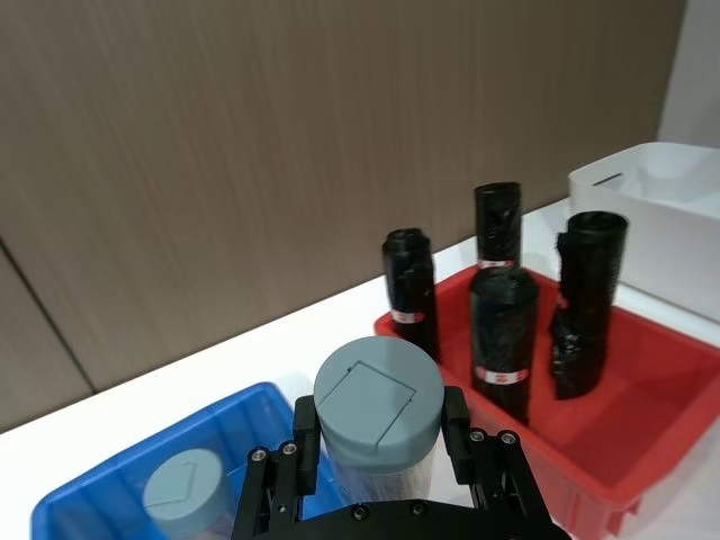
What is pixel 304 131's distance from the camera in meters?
0.496

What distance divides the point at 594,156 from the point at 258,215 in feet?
1.958

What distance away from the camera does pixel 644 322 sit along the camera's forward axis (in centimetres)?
37.6

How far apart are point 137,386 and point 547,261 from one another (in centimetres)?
53.6

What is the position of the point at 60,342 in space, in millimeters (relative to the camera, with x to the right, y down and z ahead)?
(-312, 81, 454)

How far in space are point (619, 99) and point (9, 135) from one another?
0.829m

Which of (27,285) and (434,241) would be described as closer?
(27,285)

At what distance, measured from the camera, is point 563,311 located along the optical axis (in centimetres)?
38.0

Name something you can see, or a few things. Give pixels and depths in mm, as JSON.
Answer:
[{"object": "pale grey-blue lid", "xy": [376, 399], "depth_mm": 171}]

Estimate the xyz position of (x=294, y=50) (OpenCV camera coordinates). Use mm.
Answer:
(-70, -222, 458)

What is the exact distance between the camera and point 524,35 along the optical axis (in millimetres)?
591

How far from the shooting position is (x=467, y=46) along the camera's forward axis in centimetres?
55.6

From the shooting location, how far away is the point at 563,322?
38.3 cm

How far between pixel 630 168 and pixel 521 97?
0.180 metres

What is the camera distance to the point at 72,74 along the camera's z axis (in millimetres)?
376

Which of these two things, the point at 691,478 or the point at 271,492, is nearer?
the point at 271,492

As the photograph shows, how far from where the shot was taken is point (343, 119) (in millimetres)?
514

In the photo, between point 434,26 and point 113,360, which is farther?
point 434,26
